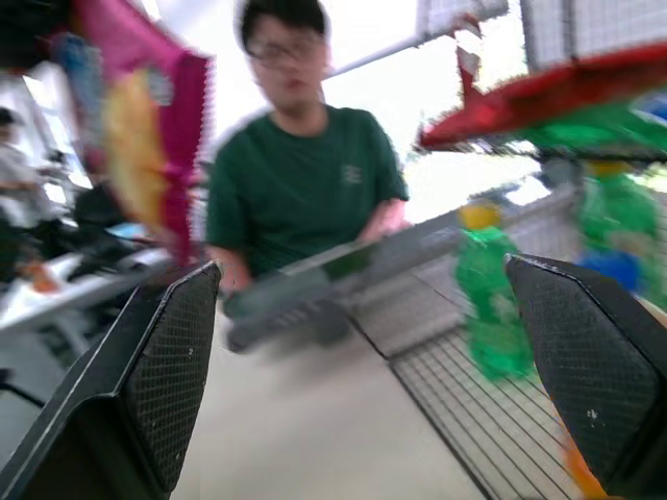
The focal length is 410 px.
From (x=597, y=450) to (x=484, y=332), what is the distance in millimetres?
305

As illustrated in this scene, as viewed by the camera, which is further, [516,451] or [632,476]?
[516,451]

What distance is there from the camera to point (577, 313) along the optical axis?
7.4 cm

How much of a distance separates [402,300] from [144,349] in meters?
0.519

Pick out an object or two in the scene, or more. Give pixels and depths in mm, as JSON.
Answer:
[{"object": "green shirt", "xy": [303, 177], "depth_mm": 862}]

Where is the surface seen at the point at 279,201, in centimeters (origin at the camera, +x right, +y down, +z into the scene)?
(-10.4, -10.1, 86.1)

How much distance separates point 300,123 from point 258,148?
0.330ft

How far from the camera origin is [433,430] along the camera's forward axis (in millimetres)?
354

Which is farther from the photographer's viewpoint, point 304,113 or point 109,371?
point 304,113

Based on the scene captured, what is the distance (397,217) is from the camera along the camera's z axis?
920 millimetres

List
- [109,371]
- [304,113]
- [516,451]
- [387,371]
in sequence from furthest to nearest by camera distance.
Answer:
[304,113] → [387,371] → [516,451] → [109,371]

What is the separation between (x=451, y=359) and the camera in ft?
1.392

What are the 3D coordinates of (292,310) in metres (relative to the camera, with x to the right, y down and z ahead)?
(-0.045, 0.075, 0.497)

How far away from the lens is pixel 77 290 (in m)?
1.057

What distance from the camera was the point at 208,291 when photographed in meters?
0.091

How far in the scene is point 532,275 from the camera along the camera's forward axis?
0.092 meters

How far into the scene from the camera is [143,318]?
0.067m

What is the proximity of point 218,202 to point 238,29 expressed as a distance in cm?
33.8
